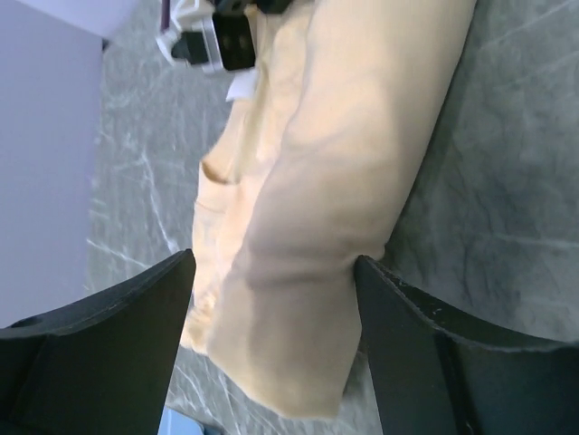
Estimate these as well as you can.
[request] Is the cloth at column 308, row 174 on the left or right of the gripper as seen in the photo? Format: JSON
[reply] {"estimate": "right"}
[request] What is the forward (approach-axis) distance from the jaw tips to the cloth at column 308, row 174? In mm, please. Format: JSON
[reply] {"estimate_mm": 31}
